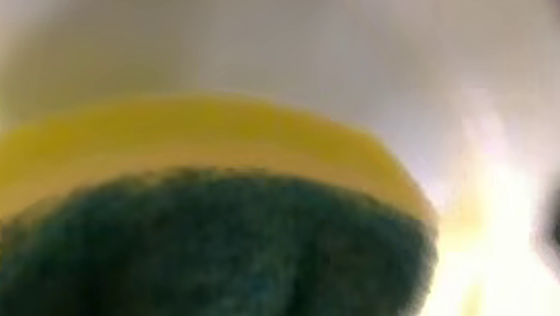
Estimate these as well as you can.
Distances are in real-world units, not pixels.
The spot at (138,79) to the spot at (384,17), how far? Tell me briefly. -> Looks like 43mm.
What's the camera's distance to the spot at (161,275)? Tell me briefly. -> Depth: 68mm.
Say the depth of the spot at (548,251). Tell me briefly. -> 151mm, roughly.
